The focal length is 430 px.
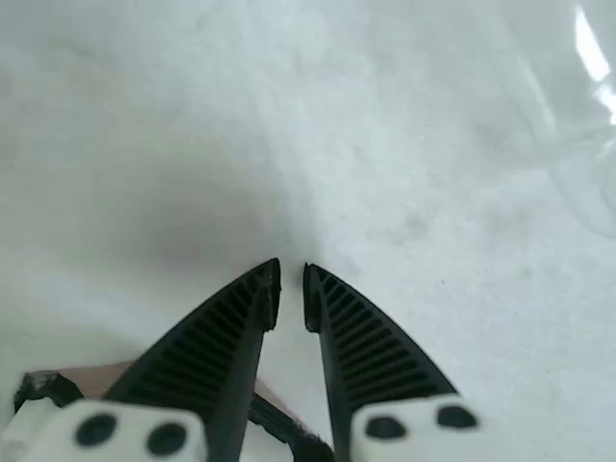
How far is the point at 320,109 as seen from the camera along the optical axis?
0.430 feet

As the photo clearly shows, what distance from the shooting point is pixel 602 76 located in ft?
0.409

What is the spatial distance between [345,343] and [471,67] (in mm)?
86

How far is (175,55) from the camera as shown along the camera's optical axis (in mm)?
127

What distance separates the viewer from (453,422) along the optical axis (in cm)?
7.9

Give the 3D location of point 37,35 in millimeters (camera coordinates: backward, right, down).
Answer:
(-126, -82, -57)

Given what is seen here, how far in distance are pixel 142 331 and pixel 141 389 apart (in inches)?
3.47

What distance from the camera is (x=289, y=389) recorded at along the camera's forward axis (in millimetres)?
175

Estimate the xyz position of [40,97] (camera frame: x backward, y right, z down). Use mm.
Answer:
(-133, -85, -41)

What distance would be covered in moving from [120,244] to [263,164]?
5.9 centimetres

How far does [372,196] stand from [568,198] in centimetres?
6.2

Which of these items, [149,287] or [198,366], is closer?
[198,366]

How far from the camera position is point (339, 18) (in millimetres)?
121

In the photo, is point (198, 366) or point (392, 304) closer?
point (198, 366)

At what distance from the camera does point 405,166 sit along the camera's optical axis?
0.137 meters

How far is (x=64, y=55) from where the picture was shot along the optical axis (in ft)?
0.421

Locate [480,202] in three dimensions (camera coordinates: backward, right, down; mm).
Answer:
(-141, 53, -9)

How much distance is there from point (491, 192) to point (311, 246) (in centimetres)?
6.1

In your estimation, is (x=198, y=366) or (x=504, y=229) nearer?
(x=198, y=366)

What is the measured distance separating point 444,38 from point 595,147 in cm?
5.8

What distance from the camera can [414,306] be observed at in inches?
6.19
